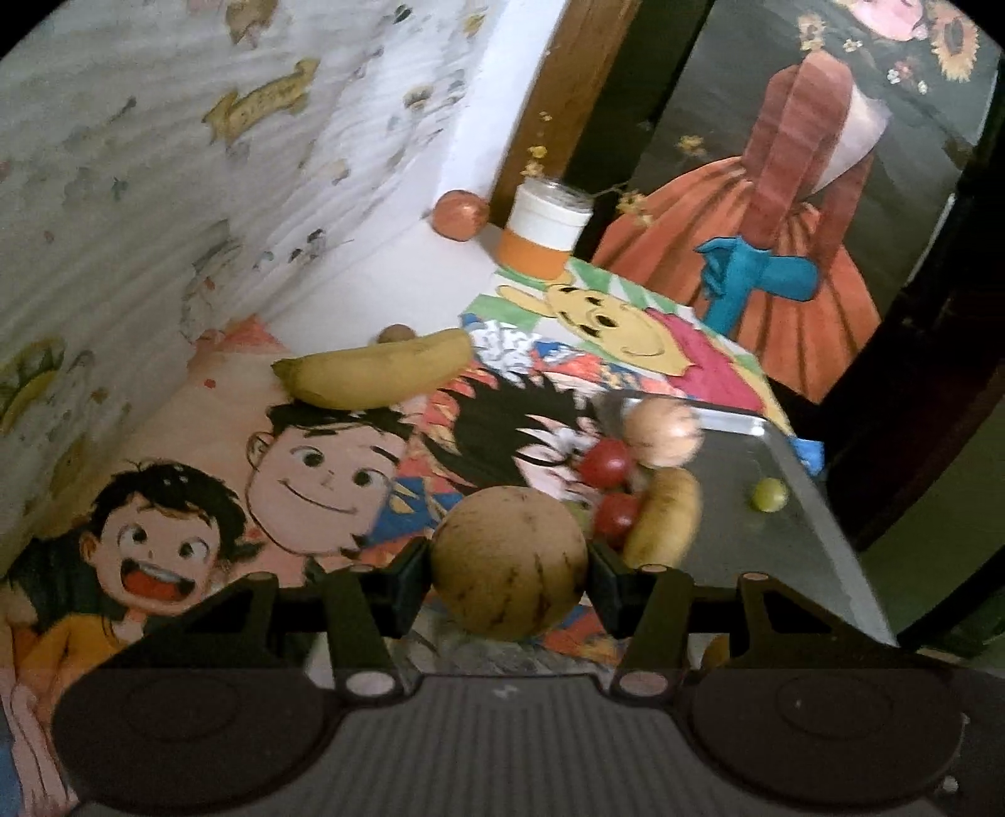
Q: Trading the positions of the green grape at (769, 498) and the long banana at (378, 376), which of them, the long banana or the green grape at (769, 498), moves to the left?
[a] the green grape
[b] the long banana
A: [a] the green grape
Q: Is a leftward sweep from the image centre the one that risks meeting the metal tray at (801, 545)?
[a] no
[b] yes
A: [a] no
Q: Looking from the camera, where would a wedge on the long banana stop it from drifting sideways into the green grape at (769, 498), right or left?
[a] left
[b] right
A: [b] right
Q: If you stood in front of the camera, facing it, which way, right or left, would you turn your head to look straight at the metal tray at (801, 545)?
[a] right
[b] left
A: [b] left
